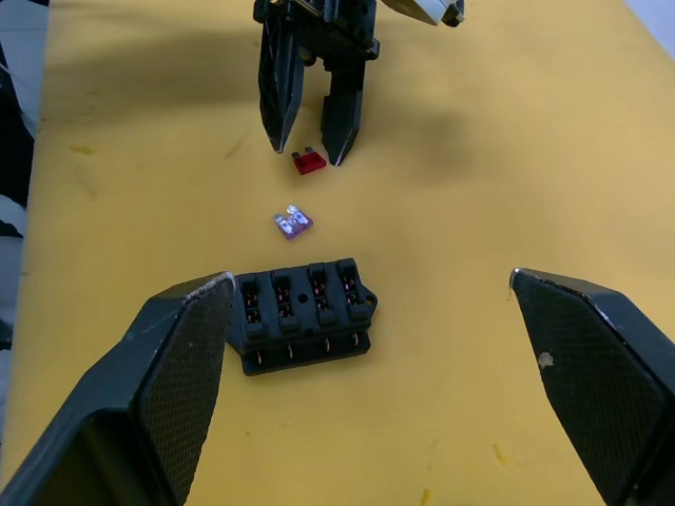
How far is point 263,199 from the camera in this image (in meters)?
0.251

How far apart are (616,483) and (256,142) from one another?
0.253 metres

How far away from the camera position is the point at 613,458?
69 millimetres

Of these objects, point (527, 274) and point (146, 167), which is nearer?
point (527, 274)

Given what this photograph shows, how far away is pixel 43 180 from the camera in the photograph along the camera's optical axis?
0.776 feet

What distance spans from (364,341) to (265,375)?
0.170 feet

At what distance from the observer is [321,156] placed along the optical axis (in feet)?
0.887

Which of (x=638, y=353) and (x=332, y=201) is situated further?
(x=332, y=201)

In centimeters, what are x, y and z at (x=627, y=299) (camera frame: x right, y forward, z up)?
(5.3, 7.5, -0.9)

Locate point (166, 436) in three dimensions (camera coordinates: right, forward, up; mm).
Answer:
(-27, 64, -29)

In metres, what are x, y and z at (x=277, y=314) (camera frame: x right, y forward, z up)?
(-0.028, 0.190, -0.029)

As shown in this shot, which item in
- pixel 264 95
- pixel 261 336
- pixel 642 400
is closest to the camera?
pixel 642 400

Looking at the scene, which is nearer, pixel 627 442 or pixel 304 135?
pixel 627 442

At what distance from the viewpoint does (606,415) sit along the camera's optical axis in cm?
7.0

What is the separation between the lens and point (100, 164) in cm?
24.7

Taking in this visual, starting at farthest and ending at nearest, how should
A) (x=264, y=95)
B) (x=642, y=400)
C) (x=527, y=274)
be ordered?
(x=264, y=95), (x=527, y=274), (x=642, y=400)

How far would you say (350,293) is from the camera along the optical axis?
0.659 ft

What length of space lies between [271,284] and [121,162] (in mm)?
133

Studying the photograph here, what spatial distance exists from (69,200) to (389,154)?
0.656ft

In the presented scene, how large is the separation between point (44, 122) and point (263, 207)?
0.151 metres

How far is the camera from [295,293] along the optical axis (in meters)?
0.197

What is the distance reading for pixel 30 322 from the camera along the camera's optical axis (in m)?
0.198

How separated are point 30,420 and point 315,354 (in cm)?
12.8
